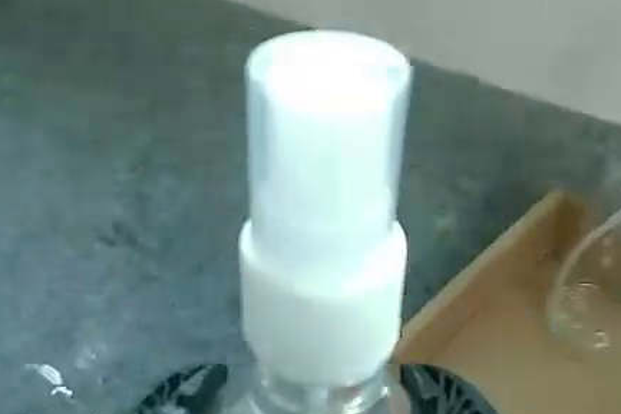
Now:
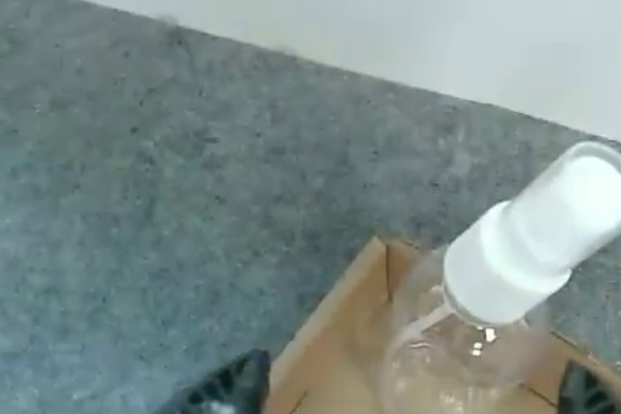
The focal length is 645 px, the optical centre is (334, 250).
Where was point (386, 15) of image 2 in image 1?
[565, 45]
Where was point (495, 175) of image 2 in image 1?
out of view
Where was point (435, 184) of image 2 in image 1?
[591, 177]
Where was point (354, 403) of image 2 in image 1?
[522, 321]
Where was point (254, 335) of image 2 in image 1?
[441, 264]
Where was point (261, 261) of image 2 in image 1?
[448, 214]
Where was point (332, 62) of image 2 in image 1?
[508, 83]
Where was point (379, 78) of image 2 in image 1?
[546, 99]
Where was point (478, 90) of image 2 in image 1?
out of view
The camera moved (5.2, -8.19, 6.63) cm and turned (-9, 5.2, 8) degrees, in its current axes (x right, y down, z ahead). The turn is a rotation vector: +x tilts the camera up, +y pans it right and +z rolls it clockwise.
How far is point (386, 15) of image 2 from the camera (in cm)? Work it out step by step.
In image 1: (565, 45)
Lens distortion: small
Without the rotation = (565, 45) rotated by (9, -5.2, -8) degrees = (475, -94)
Parallax in y = -94 − 15 = -109 px
Pixels from centre = -94 − 250 = -344 px
Depth = (focal length × move down − pixels from centre × move ahead) / parallax = (645 × (-8.19) − (-344) × 6.63) / (-109) = (-5282.55 − (-2280.72)) / (-109) = -3001.83 / (-109) = 27.5 cm
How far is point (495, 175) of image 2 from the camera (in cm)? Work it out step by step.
In image 1: out of view, so can't triangulate
Depth by eye ≈ 28.5 cm
